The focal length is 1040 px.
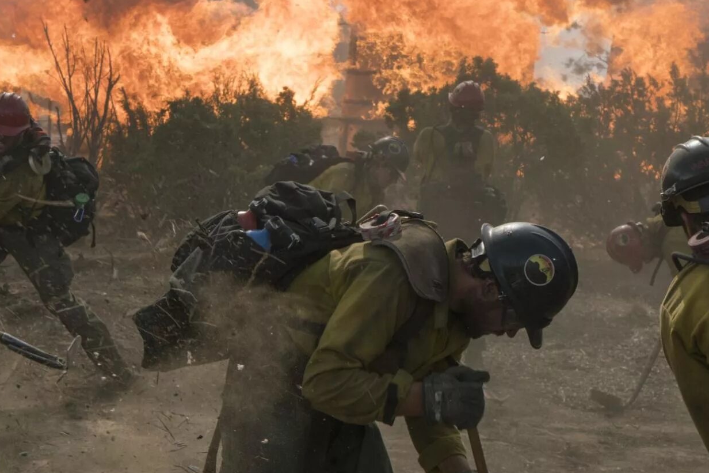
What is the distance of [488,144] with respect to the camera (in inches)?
401

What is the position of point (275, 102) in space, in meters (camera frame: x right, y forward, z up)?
(-1.07, 14.16, 1.82)

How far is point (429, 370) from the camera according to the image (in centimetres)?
344

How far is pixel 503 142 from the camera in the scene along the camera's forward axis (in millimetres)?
15225

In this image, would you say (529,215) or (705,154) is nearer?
(705,154)

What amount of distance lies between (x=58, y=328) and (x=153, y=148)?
4236mm

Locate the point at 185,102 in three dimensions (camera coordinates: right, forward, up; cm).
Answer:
(-214, 1309, 170)

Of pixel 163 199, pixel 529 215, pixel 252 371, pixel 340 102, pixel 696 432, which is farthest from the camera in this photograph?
pixel 340 102

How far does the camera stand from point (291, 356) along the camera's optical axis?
11.1 feet

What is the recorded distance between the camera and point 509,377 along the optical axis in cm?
973

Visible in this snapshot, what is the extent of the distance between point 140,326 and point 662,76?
15.2 m

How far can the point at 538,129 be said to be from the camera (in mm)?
14972

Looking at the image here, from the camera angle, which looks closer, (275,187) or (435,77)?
(275,187)

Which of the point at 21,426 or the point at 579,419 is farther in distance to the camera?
the point at 579,419

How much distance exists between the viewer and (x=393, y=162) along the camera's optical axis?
8.45m

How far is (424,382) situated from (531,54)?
1580cm

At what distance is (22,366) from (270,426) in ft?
17.1

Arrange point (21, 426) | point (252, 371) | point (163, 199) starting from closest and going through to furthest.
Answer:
point (252, 371) → point (21, 426) → point (163, 199)

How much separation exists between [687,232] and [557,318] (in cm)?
783

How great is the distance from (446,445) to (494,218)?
21.5 feet

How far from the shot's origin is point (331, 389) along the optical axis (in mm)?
3083

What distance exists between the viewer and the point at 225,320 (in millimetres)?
3467

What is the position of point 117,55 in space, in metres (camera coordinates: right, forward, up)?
(-3.54, 15.36, 2.71)
